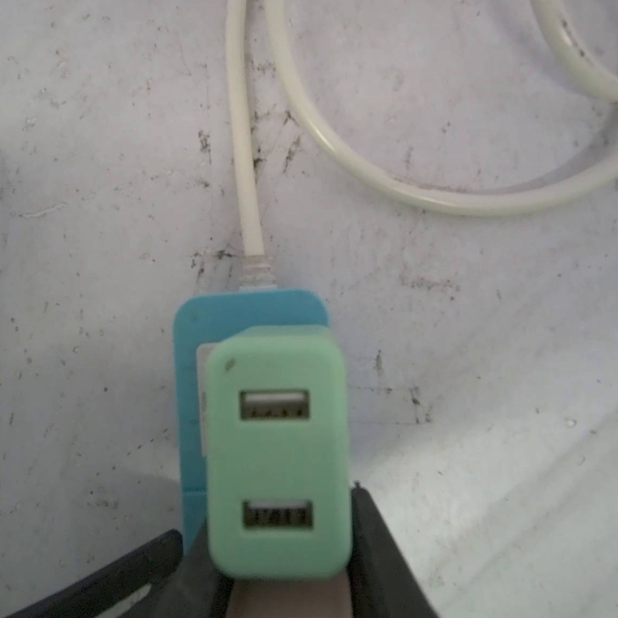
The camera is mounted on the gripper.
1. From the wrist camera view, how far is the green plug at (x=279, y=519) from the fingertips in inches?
1.4 inches
